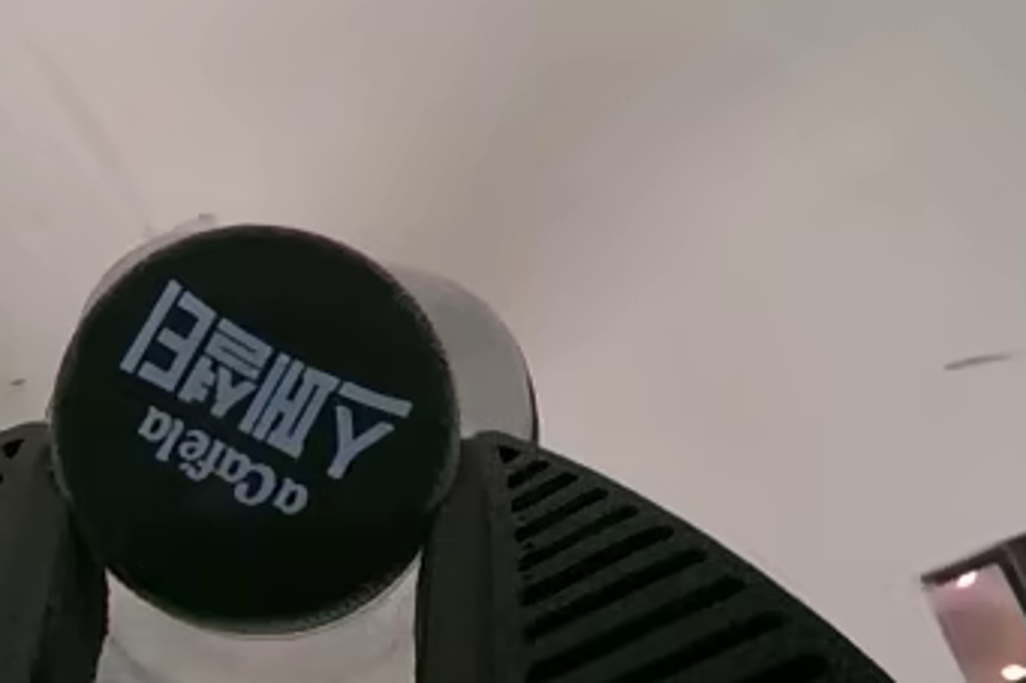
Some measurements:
the black cap at pixel x=254, y=413 grasp width: 3.7 cm
